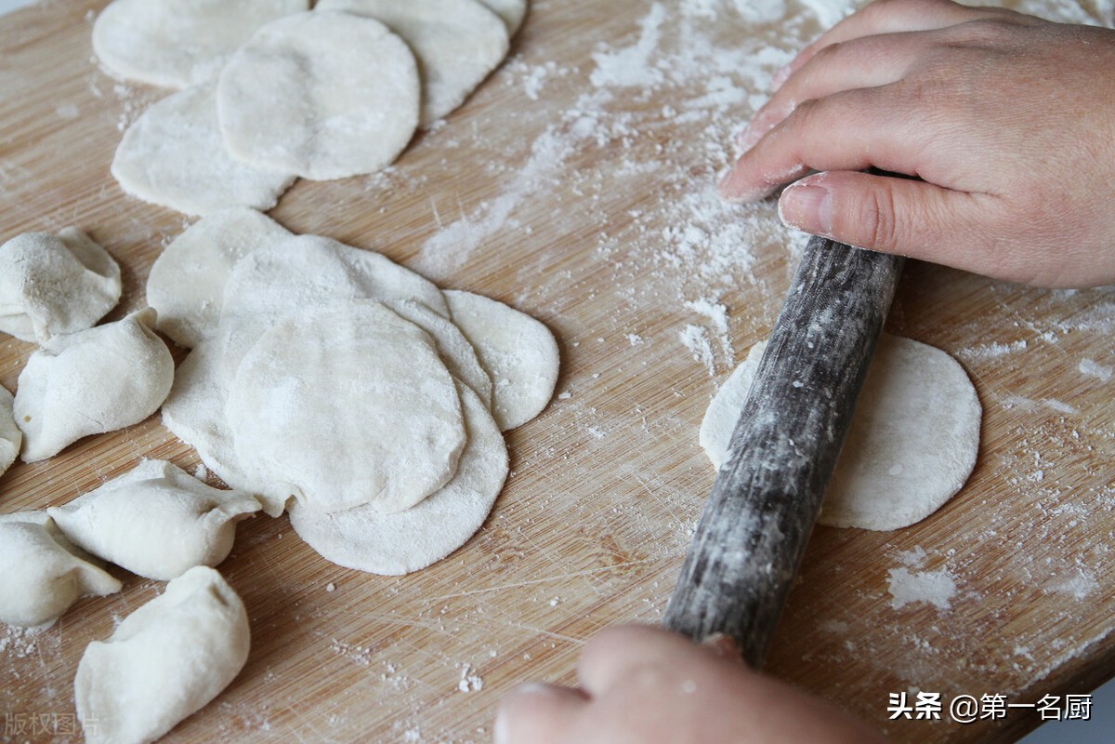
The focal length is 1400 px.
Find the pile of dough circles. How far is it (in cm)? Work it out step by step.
Pixel: (345, 386)
Endpoints: (154, 269), (502, 483)
Size in pixels = sqrt((502 - 154)^2 + (483 - 269)^2) = 409 px
Real size: about 12.4 cm
Depth = focal length * real size / size in pixels = 1400 * 12.4 / 409 = 42.4 cm
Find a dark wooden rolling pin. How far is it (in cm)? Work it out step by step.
Pixel: (784, 448)
Endpoints: (703, 639), (858, 251)
Size in pixels = sqrt((858 - 703)^2 + (639 - 251)^2) = 418 px
Real size: about 11.8 cm
Depth = focal length * real size / size in pixels = 1400 * 11.8 / 418 = 39.5 cm
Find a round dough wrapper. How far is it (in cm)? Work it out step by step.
Pixel: (883, 436)
Endpoints: (702, 431), (977, 438)
Size in pixels = sqrt((977 - 702)^2 + (438 - 431)^2) = 275 px
Real size: about 8.4 cm
Depth = focal length * real size / size in pixels = 1400 * 8.4 / 275 = 42.8 cm
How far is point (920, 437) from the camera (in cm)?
42.9
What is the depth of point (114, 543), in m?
0.40
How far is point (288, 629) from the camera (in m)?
0.40
